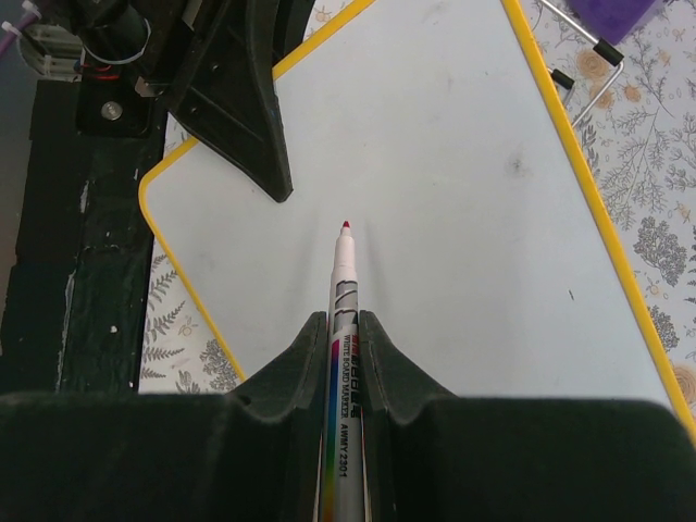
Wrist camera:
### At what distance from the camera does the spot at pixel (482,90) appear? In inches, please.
Approximately 7.6 inches

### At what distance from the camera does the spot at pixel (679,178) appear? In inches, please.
Approximately 18.3 inches

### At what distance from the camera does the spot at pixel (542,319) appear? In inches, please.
Approximately 8.5 inches

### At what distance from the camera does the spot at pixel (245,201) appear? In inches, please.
Approximately 10.7 inches

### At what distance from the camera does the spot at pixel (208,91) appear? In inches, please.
Approximately 9.3 inches

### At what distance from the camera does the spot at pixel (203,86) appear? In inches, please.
Approximately 9.2 inches

